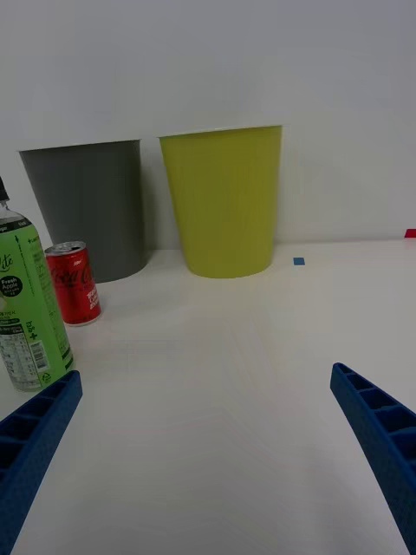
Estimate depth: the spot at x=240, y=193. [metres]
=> Estimated at 0.503 m.
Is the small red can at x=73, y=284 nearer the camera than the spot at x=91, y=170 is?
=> yes
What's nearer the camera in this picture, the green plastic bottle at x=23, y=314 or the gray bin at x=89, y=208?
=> Looks like the green plastic bottle.
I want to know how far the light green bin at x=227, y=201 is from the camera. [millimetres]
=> Approximately 507 mm.
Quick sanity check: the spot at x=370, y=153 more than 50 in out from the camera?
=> no
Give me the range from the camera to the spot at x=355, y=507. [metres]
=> Around 0.213 m.
